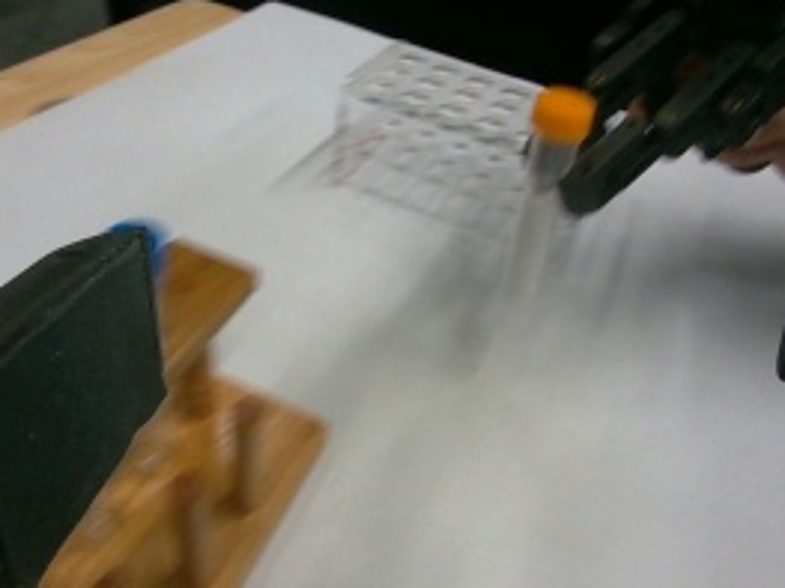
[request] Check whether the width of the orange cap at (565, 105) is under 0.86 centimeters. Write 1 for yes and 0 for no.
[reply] 0
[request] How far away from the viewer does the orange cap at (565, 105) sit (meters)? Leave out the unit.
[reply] 0.227
